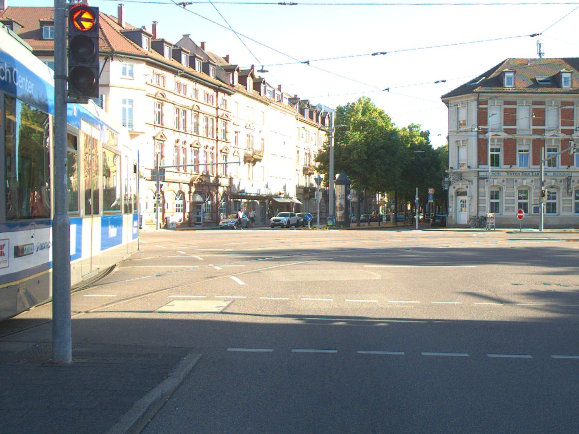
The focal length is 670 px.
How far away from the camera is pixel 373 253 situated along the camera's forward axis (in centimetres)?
2051

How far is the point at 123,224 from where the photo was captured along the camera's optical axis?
14.5m

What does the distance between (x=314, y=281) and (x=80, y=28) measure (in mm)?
7869

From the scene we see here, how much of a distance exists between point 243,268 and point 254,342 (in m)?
8.14

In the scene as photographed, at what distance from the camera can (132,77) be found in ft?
204

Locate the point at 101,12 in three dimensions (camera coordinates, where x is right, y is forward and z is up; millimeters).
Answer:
(-1734, 6291, 1809)

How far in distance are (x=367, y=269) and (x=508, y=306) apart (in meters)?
5.76

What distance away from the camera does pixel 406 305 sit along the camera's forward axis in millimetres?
10226

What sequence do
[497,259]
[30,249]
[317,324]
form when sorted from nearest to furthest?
[30,249], [317,324], [497,259]

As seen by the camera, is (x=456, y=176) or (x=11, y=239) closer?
(x=11, y=239)

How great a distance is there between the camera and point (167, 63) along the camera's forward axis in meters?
62.5

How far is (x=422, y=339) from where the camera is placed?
7645 millimetres

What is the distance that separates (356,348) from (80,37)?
402 cm

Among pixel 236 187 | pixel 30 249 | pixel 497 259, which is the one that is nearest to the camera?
pixel 30 249

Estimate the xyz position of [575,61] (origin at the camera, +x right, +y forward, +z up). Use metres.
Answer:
(26.73, 60.48, 13.85)

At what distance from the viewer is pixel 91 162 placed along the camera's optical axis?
37.8ft

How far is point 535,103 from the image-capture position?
2225 inches

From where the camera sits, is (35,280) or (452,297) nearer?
(35,280)

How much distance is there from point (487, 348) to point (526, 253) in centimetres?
1476

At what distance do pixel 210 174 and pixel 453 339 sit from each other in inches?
2600

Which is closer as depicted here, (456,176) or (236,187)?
(456,176)

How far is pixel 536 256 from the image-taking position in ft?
65.9

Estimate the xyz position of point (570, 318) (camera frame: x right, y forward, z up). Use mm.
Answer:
(3983, 9241, -1375)
